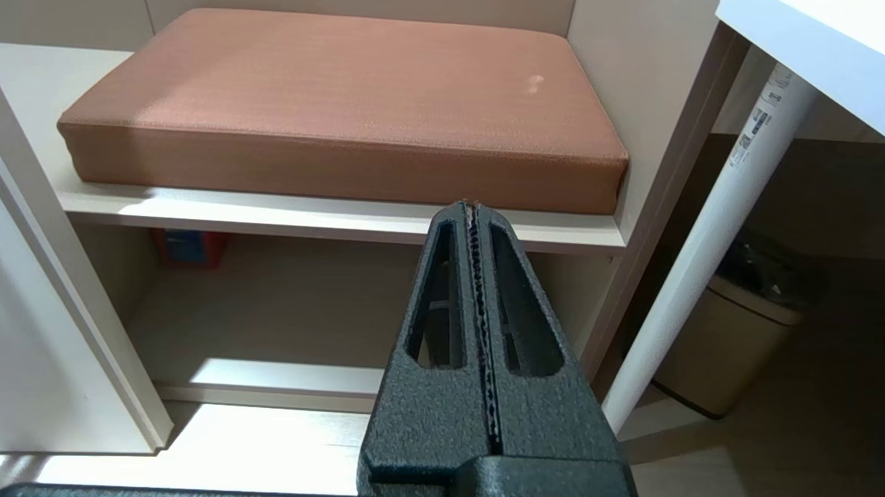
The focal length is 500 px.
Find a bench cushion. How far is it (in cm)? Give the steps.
Position in the image: (349, 97)
Endpoints: (87, 91), (612, 124)
Span in pixels = sqrt((612 - 87)**2 + (124 - 91)**2) = 526 px
True span ~ 67.0 cm
Distance = focal length * true span / span in pixels = 500 * 67.0 / 526 = 63.7 cm
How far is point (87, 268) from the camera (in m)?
0.588
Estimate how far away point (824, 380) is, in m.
0.986
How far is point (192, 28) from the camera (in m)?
0.806
